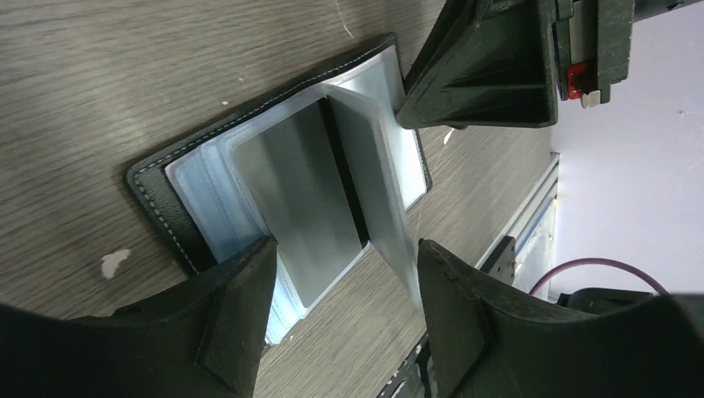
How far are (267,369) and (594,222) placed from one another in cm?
57.4

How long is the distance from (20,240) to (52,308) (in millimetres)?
23

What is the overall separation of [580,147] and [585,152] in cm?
1.0

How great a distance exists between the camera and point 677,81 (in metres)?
0.412

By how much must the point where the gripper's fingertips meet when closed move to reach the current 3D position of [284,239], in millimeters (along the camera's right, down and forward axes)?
(-27, -1, 5)

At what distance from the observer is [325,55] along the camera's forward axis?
0.553 feet

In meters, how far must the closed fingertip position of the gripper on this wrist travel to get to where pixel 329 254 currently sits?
0.028

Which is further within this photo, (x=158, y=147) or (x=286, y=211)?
(x=286, y=211)

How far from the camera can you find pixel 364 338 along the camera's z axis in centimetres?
23.5

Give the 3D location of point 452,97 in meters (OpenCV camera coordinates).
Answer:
(0.051, -0.053, 0.181)

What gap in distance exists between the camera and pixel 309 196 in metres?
0.159

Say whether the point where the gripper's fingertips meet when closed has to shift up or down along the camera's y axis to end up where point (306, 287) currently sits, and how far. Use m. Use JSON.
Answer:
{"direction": "down", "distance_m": 0.023}

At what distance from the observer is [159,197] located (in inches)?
4.81

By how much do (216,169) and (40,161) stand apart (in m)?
0.049

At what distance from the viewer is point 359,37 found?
183 millimetres

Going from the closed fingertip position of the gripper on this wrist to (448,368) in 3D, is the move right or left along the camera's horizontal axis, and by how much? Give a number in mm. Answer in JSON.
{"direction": "right", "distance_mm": 30}

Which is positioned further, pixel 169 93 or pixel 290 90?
pixel 290 90

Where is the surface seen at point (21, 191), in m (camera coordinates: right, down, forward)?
(-0.090, -0.003, 0.097)

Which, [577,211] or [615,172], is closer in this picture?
[615,172]

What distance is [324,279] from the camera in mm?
177

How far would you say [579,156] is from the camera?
0.523 metres

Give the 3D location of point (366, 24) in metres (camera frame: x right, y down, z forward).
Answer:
(0.008, -0.092, 0.185)

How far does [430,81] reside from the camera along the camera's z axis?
0.575 feet

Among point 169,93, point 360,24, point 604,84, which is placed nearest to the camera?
point 169,93

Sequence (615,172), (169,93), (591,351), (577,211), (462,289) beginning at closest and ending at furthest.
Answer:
(591,351), (462,289), (169,93), (615,172), (577,211)

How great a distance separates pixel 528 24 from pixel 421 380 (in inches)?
11.07

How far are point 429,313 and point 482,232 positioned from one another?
0.262 metres
